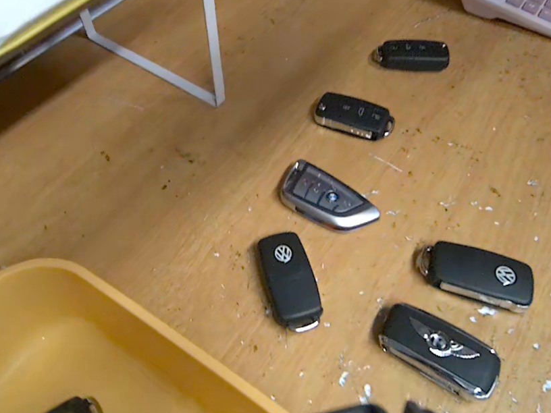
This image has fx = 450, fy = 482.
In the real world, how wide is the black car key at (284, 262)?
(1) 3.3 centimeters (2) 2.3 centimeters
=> 1
